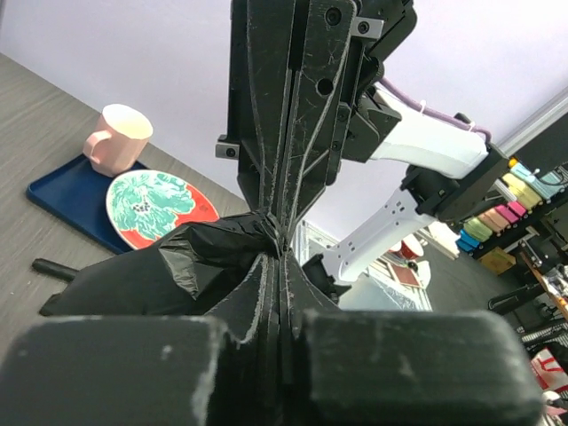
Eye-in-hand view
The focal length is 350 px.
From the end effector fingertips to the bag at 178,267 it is 44 millimeters.
